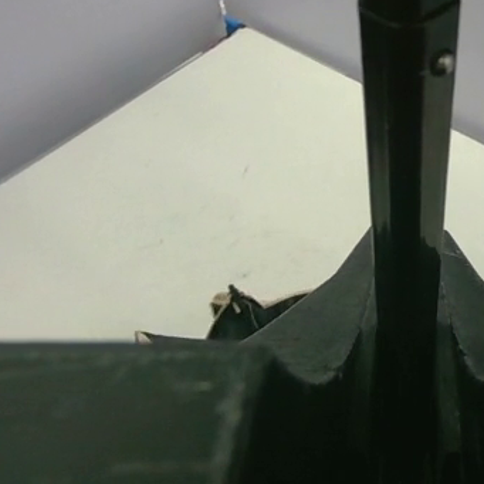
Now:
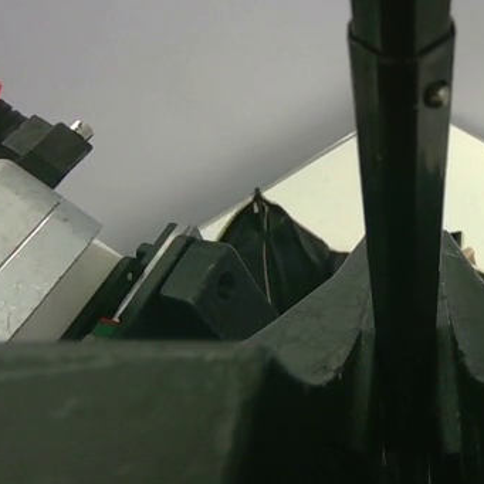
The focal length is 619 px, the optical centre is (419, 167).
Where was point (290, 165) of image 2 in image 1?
[112, 98]
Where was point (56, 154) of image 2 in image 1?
moved
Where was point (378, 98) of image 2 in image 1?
on the gripper
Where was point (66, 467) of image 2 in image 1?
on the gripper
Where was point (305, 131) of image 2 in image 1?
[126, 59]
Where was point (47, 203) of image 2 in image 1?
moved
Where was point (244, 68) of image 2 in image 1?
out of view
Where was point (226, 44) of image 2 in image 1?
out of view
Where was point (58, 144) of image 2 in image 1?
moved
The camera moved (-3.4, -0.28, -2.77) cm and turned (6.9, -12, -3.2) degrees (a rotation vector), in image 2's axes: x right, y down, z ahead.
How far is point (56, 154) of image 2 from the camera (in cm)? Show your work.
In image 1: it moved, so can't triangulate
Depth by eye ≈ 12.9 cm
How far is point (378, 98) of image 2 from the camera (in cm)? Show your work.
In image 1: it moves with the camera, so can't triangulate
Depth by eye ≈ 6.4 cm
